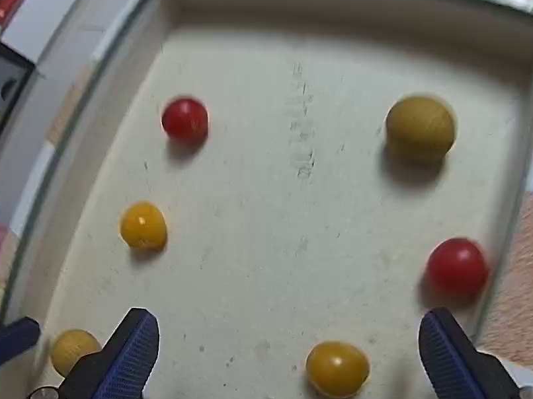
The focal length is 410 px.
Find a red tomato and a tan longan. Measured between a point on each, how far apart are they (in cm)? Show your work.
Red tomato: pixel (456, 266), depth ≈ 12.7 cm
Tan longan: pixel (420, 127), depth ≈ 13.9 cm
Gap across the image ≈ 5.0 cm
Depth gap = 13.9 - 12.7 = 1.2 cm
Distance = sqrt(gap across the image^2 + depth gap^2) = sqrt(5.0^2 + 1.2^2) = 5.1 cm
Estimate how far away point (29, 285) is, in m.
0.20
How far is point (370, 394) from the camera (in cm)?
14.0
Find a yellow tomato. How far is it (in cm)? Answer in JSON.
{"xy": [336, 370], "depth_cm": 13.4}
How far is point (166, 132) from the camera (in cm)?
18.7
